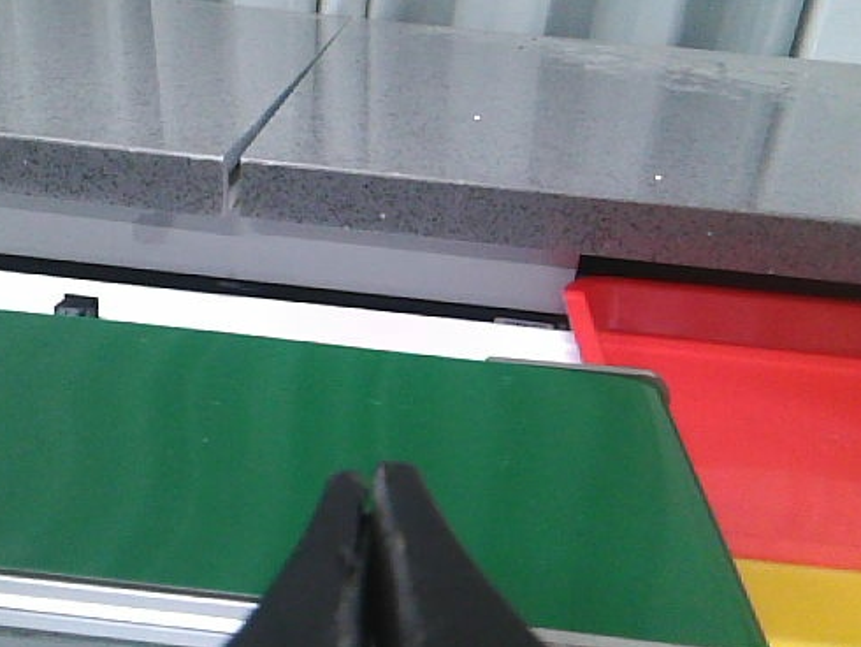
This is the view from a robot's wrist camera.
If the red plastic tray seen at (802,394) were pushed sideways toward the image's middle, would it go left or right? left
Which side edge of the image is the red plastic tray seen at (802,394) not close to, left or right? left
